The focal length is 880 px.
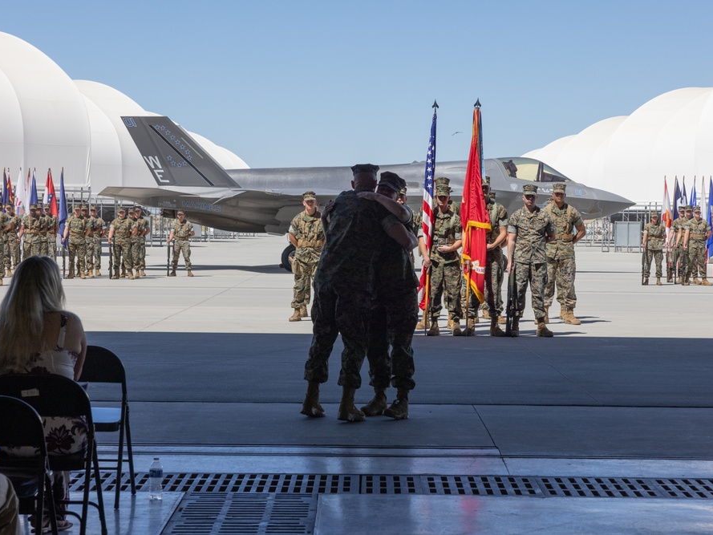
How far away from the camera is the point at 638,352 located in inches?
393

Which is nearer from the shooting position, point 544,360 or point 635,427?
point 635,427

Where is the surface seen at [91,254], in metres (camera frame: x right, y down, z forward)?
(-6.83, -0.33, 22.93)

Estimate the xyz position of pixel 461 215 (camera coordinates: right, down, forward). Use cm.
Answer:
(139, -69, 1167)

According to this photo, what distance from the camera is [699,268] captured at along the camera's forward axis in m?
23.5

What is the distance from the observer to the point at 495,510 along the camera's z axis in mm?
4391

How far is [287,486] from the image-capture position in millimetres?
4839

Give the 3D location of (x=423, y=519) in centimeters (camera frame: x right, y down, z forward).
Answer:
(32, 121, 425)

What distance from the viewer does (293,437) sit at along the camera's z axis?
589 centimetres

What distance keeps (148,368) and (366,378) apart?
2.11 m

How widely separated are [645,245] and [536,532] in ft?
61.5

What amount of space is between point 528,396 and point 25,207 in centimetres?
3131

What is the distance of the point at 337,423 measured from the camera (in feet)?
21.0

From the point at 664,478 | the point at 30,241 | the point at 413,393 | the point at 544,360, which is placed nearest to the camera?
the point at 664,478

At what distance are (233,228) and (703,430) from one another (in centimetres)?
2257

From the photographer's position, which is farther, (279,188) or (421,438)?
(279,188)

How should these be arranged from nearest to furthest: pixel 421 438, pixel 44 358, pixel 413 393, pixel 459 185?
pixel 44 358 → pixel 421 438 → pixel 413 393 → pixel 459 185

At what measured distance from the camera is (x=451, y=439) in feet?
19.2

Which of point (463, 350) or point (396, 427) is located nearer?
point (396, 427)

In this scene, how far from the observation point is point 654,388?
7734 millimetres

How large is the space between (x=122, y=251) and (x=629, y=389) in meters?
17.0

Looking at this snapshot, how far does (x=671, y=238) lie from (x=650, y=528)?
810 inches

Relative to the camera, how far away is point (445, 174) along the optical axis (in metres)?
25.8
